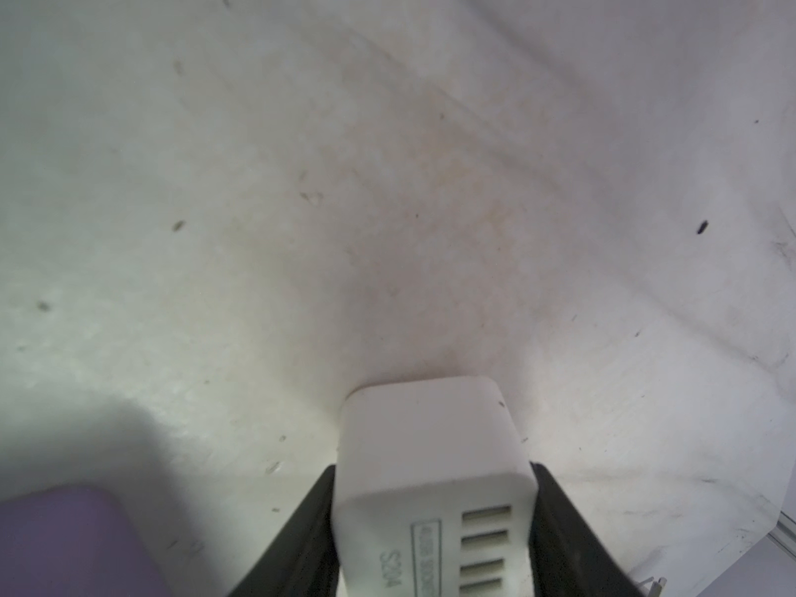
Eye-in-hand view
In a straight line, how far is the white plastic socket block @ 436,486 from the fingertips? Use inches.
1.0

